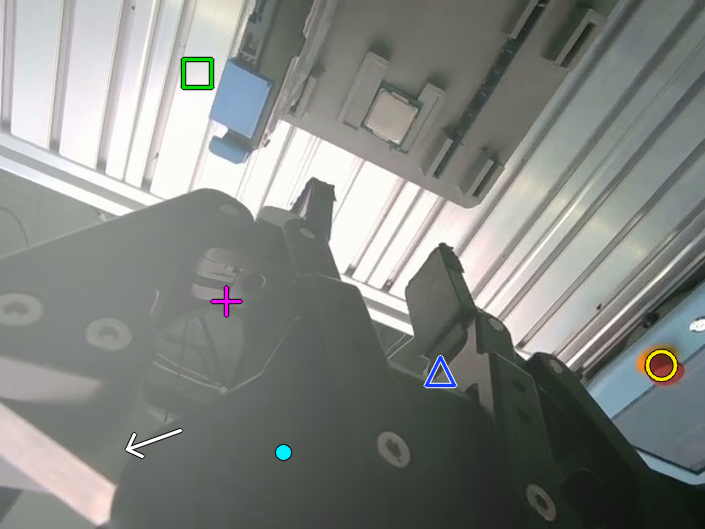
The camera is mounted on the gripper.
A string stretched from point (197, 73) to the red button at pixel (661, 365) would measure 467 mm.
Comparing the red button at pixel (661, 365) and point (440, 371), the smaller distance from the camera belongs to point (440, 371).
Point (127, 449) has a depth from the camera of 61 mm.
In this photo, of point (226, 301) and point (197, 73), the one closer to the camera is point (226, 301).
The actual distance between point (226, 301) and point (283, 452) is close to 45 mm.
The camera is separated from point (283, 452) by 64 mm.
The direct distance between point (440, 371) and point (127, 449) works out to 82 mm.
